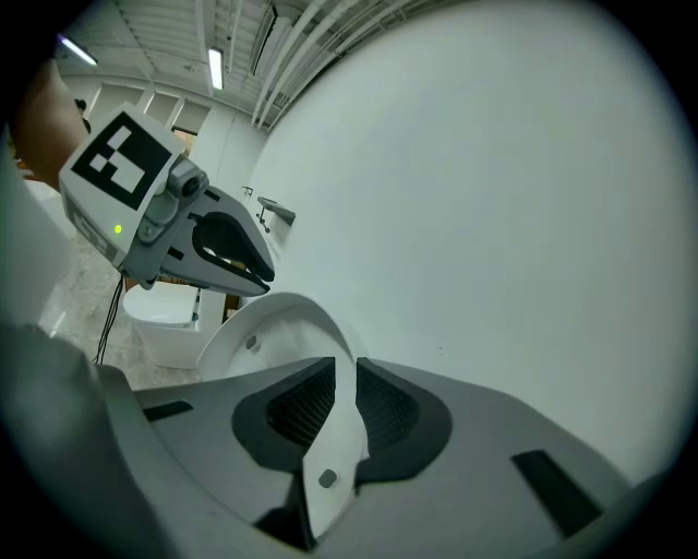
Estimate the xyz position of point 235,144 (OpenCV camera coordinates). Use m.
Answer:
(-2.682, -3.183, 2.878)

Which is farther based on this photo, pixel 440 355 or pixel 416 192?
pixel 416 192

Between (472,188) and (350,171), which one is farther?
(350,171)

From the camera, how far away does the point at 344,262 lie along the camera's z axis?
31.7cm

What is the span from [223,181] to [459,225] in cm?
487.3

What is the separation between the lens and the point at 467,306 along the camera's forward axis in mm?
158

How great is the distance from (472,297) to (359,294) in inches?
6.63

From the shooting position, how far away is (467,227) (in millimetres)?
169

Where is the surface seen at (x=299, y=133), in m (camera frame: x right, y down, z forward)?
(-0.298, -0.905, 0.830)

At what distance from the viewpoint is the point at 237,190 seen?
11.173 ft

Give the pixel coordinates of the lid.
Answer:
[161,305]

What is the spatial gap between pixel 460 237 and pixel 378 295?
0.14m

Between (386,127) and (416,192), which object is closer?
(416,192)

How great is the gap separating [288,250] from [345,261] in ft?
0.95

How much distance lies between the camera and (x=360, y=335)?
0.843ft

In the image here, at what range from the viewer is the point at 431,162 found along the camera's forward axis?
21.1cm

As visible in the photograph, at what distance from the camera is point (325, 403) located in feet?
0.29

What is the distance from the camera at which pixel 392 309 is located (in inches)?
8.94
